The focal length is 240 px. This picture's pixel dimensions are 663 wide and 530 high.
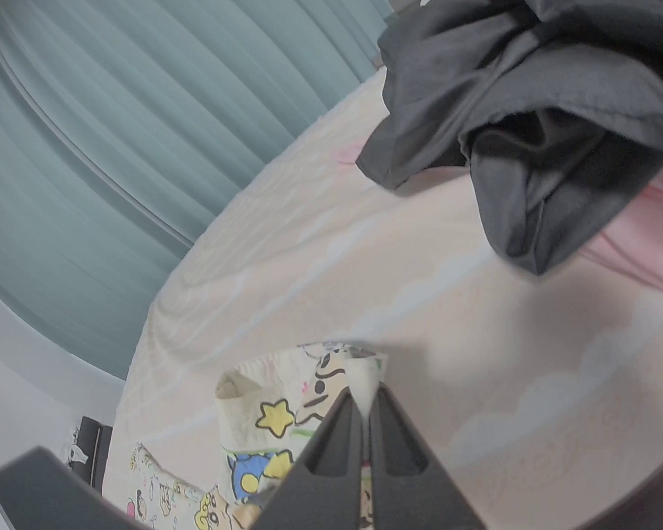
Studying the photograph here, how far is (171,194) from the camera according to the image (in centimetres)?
103.0

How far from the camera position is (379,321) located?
0.128m

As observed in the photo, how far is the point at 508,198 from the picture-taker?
0.074 metres

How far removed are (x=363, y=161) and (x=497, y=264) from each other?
13.8 centimetres

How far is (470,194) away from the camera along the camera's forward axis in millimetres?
130

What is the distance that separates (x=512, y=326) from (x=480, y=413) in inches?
1.50

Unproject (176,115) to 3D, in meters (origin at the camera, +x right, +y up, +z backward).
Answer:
(-0.708, 0.656, -0.846)

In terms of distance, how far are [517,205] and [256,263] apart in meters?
0.276

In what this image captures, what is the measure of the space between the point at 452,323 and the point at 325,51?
4.079 feet

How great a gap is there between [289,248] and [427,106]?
0.625 feet

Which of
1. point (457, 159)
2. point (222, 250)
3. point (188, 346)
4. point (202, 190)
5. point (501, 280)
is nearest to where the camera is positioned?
point (501, 280)

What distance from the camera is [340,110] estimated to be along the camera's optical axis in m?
0.577

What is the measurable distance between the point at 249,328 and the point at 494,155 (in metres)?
0.233

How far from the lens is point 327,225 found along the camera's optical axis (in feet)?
0.743

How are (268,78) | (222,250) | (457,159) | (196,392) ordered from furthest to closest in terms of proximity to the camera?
1. (268,78)
2. (222,250)
3. (196,392)
4. (457,159)

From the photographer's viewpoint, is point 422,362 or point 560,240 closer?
point 560,240

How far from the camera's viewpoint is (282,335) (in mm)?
179

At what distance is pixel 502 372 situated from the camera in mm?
72

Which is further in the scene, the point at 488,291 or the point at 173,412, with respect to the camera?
the point at 173,412

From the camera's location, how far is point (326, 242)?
0.209 metres

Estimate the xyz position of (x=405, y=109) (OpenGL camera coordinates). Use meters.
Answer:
(0.041, 0.091, -0.117)

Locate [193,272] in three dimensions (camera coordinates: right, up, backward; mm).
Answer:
(-380, -21, -606)

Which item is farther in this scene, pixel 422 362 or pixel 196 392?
pixel 196 392
